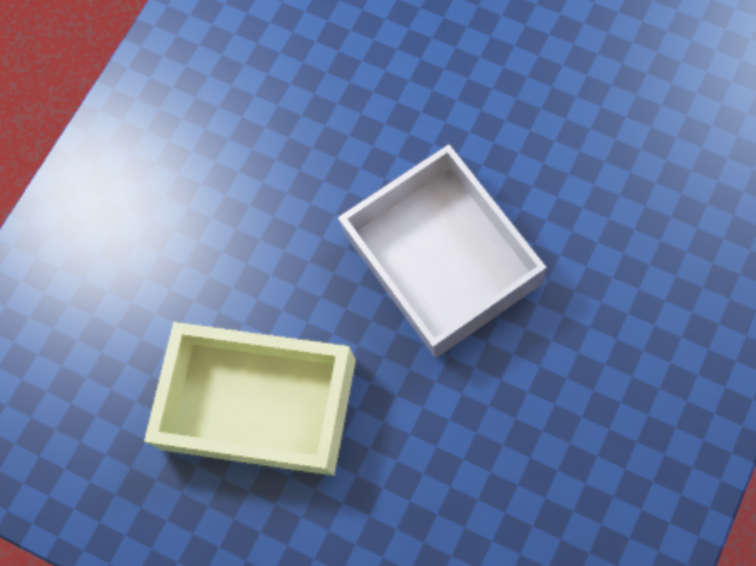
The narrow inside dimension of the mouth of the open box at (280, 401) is 0.062 meters.
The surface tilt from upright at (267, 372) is 90°.
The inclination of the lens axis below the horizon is 71°.
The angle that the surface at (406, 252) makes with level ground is 0°.
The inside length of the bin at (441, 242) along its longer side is 0.098 meters.
